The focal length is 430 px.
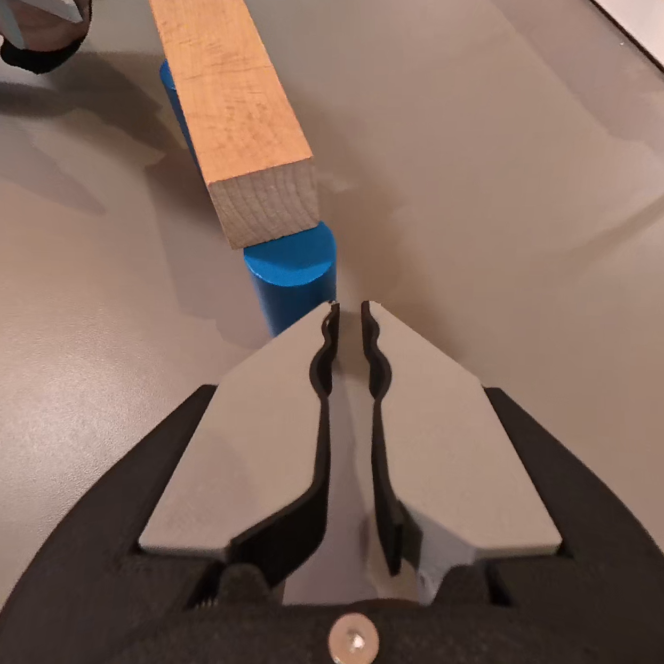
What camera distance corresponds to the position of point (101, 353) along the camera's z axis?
0.191 metres

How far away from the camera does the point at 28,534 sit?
0.161 meters

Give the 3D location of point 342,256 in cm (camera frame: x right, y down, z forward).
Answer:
(0.6, -3.6, 21.0)

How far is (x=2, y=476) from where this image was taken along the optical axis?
0.170 m

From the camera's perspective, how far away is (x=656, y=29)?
274 mm

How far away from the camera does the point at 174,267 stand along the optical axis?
0.688ft

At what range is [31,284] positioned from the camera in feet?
0.679

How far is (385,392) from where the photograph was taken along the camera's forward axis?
96 millimetres

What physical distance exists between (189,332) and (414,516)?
0.497 feet

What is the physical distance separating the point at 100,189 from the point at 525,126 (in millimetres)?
234

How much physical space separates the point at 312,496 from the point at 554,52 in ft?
1.052

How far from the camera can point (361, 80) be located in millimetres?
264

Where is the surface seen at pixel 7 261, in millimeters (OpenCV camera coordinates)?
(-153, -32, 213)

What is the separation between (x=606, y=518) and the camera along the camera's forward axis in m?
0.065

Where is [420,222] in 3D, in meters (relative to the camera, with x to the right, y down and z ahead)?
(0.046, -0.054, 0.218)

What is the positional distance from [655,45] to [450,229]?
0.656ft
